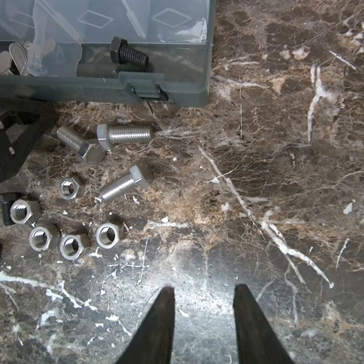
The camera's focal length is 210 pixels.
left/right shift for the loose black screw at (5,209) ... left: 209 mm
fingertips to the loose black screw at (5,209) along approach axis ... 115 mm
